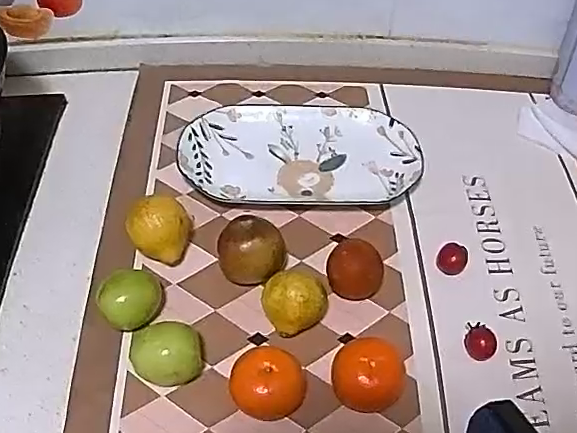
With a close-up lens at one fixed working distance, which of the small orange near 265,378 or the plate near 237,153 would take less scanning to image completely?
the small orange
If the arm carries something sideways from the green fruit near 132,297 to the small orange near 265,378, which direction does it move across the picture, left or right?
right
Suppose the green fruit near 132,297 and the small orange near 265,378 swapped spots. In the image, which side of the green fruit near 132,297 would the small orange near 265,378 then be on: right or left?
left
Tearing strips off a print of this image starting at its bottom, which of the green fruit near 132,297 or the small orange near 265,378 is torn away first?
the small orange
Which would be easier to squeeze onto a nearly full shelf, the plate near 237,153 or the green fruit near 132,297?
the green fruit
